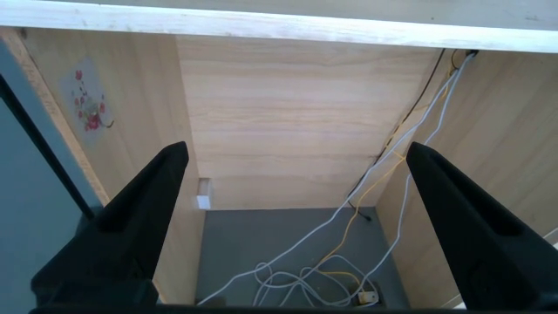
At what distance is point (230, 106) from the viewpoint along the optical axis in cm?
77.4

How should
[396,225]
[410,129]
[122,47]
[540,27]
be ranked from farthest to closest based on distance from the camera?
[396,225] → [410,129] → [122,47] → [540,27]

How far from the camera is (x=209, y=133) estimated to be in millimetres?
833

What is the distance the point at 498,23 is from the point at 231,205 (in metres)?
0.983

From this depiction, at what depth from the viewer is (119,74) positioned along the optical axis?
0.388 meters

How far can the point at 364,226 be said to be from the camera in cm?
112.5

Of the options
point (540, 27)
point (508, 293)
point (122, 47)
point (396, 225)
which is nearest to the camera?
point (508, 293)

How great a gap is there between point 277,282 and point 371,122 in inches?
24.01

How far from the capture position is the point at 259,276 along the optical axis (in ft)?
3.243

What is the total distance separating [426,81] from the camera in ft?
2.563

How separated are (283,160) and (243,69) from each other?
352mm

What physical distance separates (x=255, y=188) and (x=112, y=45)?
0.736m

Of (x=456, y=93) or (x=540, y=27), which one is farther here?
(x=456, y=93)

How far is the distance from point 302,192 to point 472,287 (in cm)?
100.8

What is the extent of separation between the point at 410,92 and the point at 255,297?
2.607ft

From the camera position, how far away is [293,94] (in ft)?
2.540

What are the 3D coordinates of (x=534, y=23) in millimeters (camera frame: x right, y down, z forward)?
(211, -119, 235)

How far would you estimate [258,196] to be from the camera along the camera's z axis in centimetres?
108.3

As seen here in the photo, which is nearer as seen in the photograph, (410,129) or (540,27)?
(540,27)

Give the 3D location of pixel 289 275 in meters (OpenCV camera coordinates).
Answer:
(0.038, 0.375, 0.994)

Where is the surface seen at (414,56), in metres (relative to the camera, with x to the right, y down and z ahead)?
(0.349, -0.282, 0.728)

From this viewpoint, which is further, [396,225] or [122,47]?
[396,225]

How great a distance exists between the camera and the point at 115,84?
1.249 feet
